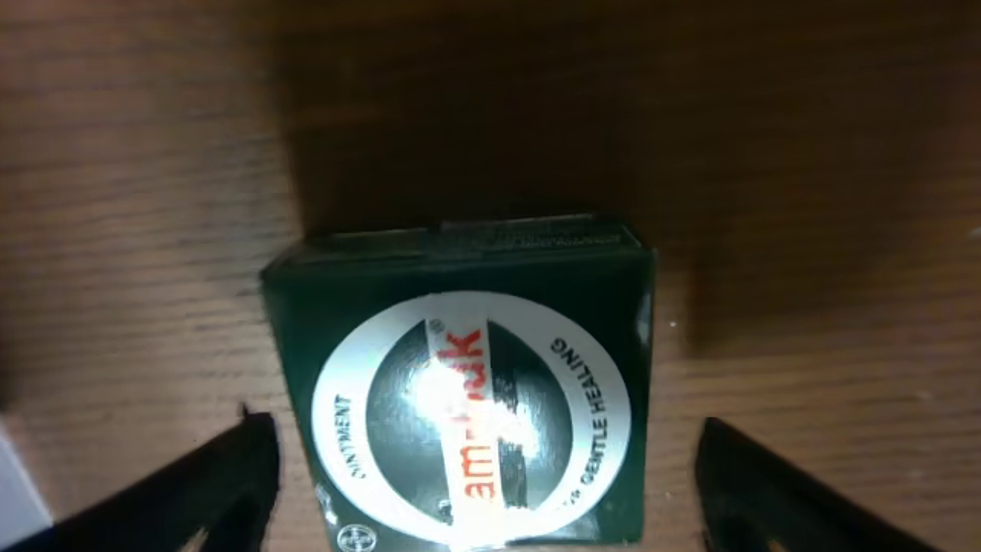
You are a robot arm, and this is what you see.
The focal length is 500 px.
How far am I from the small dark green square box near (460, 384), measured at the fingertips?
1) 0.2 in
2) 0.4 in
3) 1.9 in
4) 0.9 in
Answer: 4
